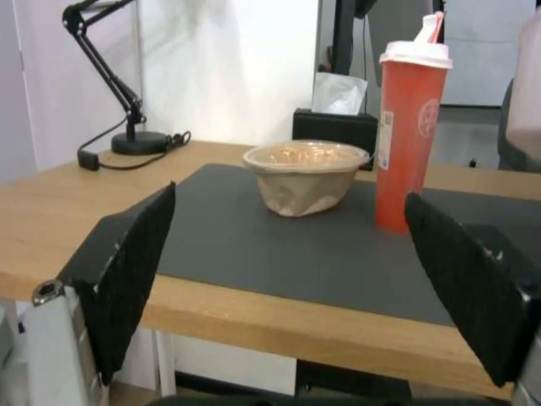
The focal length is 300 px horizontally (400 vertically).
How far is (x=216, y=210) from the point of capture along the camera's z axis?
457 millimetres

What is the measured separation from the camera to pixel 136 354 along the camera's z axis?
116.1 cm

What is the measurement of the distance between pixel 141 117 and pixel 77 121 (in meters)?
0.346

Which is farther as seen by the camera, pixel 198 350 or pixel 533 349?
pixel 198 350

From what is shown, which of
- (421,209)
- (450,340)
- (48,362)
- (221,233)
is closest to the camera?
(48,362)

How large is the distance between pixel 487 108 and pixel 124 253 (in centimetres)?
318.9

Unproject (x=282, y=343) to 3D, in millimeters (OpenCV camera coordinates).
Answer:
(10, 93, 263)

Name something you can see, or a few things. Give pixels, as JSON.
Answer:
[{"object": "lamp", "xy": [113, 72]}]

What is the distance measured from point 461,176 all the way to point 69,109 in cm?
115.2

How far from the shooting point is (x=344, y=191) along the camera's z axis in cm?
46.6

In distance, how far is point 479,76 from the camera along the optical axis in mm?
2510

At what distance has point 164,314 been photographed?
11.01 inches

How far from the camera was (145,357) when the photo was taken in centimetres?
115.3

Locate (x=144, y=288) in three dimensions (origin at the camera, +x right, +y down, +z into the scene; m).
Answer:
(-0.045, 0.023, 0.104)

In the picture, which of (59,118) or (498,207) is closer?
(498,207)

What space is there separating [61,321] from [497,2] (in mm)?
3217

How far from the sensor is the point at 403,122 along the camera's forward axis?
38.2 cm

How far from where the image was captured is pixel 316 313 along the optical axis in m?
0.276
